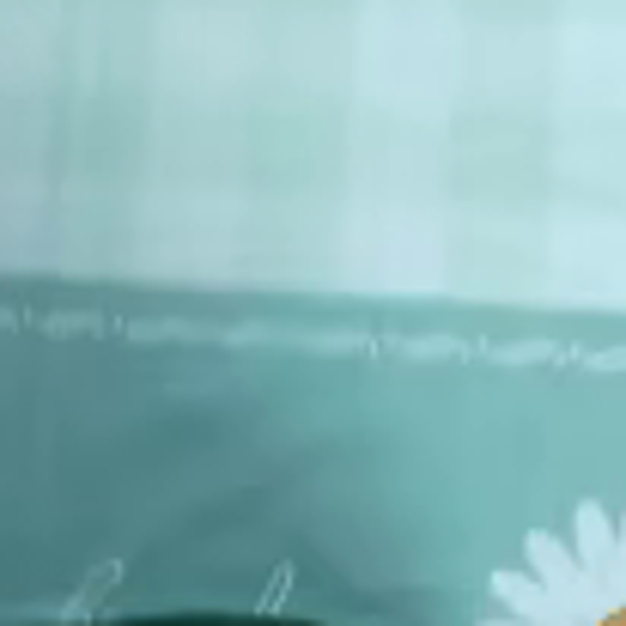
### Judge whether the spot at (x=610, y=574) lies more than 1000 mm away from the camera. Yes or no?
no

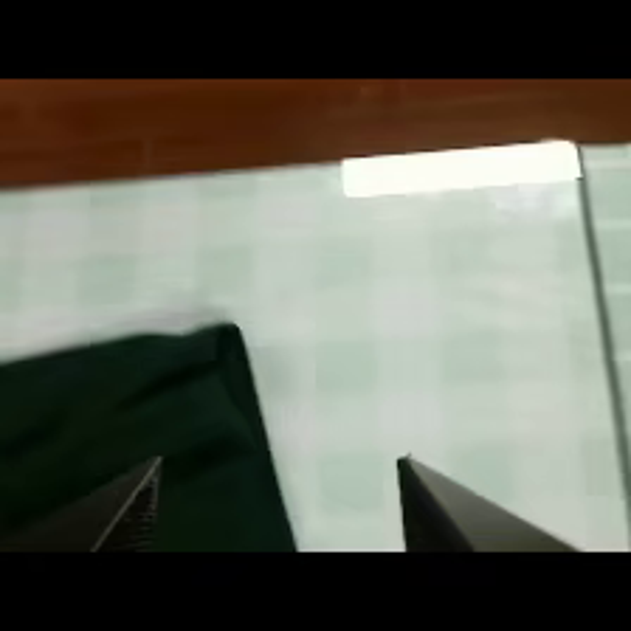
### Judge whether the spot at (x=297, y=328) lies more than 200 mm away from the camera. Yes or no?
yes

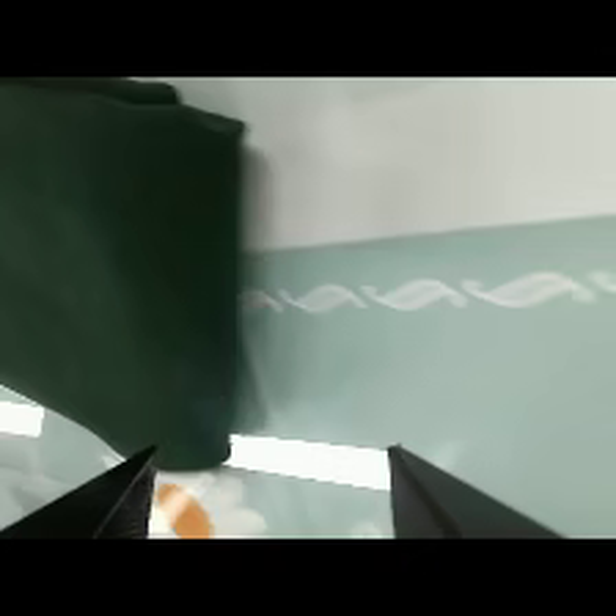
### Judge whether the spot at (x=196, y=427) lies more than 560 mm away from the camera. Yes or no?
no

